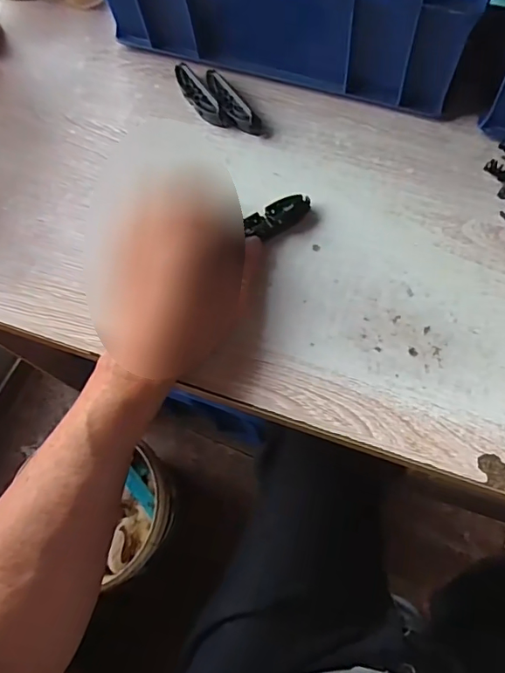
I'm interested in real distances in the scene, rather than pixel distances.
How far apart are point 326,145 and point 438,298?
172 millimetres

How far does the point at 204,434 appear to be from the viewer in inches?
42.96

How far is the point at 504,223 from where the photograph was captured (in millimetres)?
385

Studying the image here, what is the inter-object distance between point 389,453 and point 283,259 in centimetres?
16.8

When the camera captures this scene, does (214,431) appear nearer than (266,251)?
No

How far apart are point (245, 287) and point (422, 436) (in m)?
0.17

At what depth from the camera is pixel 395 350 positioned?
36.1 cm

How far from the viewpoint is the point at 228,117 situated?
17.16 inches

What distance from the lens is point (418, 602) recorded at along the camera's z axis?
977 millimetres

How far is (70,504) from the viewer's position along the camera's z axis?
31.3 centimetres

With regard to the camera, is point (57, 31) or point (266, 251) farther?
point (57, 31)

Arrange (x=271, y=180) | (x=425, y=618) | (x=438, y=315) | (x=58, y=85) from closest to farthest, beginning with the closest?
(x=438, y=315) < (x=271, y=180) < (x=58, y=85) < (x=425, y=618)

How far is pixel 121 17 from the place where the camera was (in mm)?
464

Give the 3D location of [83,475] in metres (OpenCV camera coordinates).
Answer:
(-0.105, 0.087, 0.316)

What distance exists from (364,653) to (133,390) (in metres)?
0.29

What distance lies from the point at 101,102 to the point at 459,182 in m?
0.34

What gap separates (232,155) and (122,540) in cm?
78.0

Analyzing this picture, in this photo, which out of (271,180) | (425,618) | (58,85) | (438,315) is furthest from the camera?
(425,618)

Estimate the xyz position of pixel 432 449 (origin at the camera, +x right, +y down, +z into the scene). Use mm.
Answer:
(125, 78, 334)

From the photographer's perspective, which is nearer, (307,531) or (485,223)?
(485,223)

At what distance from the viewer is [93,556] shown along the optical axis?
0.33 metres

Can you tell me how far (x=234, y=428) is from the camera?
1093mm

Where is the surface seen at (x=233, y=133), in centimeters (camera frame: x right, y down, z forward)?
(-1.7, -18.5, 44.3)
